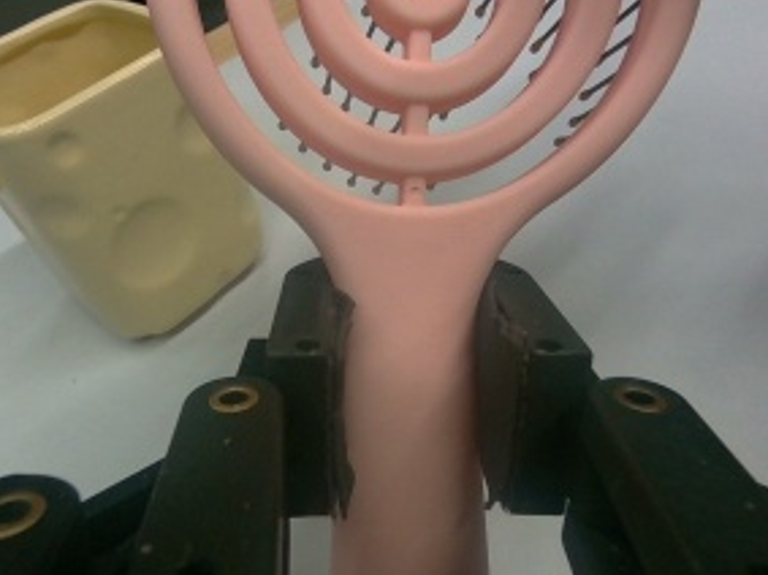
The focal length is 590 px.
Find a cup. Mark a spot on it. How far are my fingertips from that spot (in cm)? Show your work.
Where the fingertips would meet: at (397, 327), depth ~ 11.4 cm
Cup: at (104, 177), depth ~ 19.9 cm
Ahead = object depth - fingertip depth = 19.9 - 11.4 = 8.5 cm
Right of the fingertips ~ -9.2 cm
Down from the fingertips ~ -4.5 cm
Straight-line distance = sqrt(ahead**2 + right**2 + down**2) = sqrt(8.5**2 + (-9.2)**2 + (-4.5)**2) = 13.3 cm
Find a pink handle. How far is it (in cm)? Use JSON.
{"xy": [411, 370], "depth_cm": 7.8}
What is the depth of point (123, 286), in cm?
22.7
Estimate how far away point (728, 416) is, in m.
0.198
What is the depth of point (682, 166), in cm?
28.0
